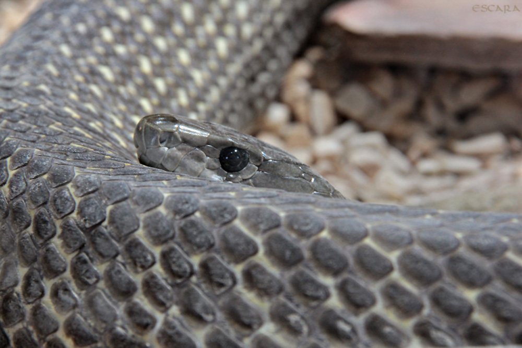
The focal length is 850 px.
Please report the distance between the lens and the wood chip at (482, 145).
~214 mm
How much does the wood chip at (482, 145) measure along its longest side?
~14 mm
